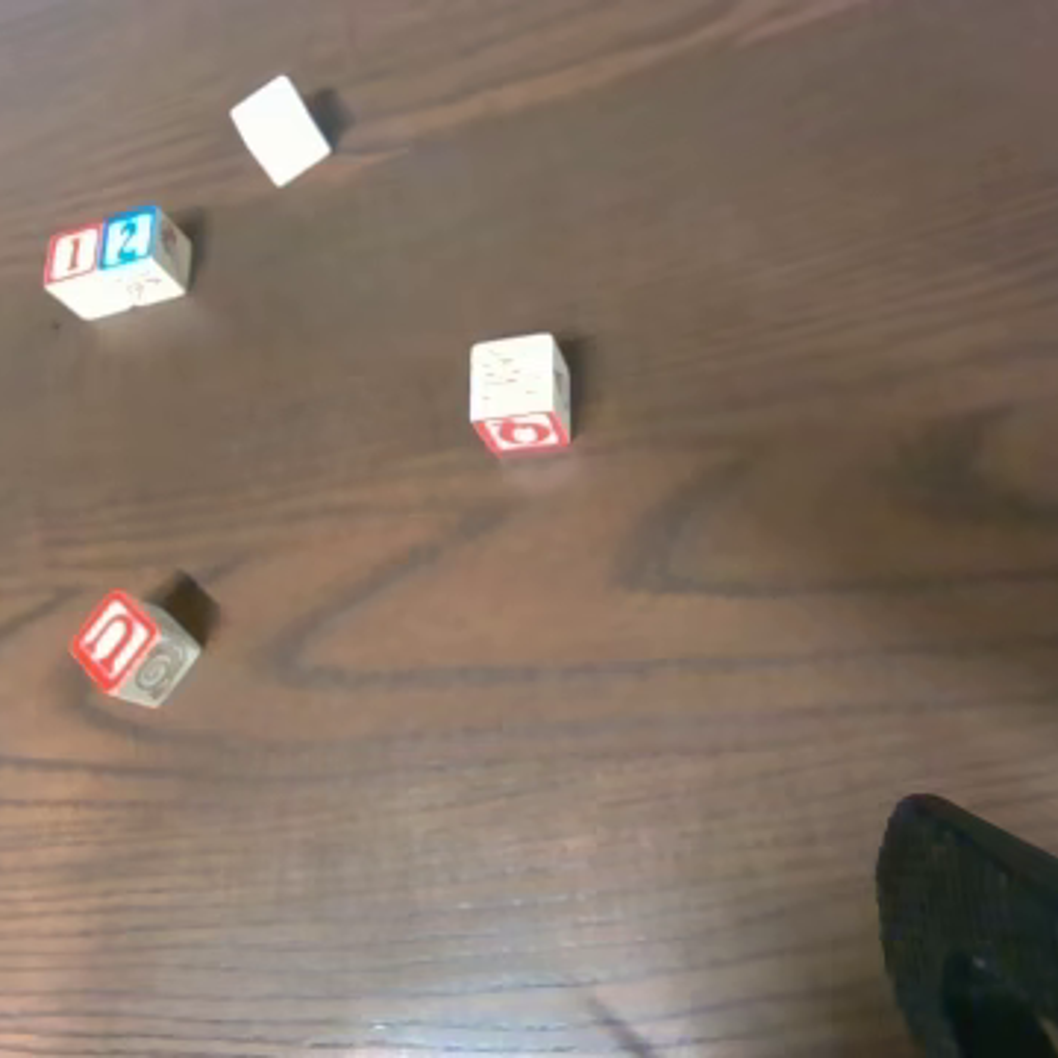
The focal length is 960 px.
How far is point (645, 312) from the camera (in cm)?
35.4
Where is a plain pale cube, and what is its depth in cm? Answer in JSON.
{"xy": [280, 133], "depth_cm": 43.1}
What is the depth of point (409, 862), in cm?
31.7
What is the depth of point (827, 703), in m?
0.287
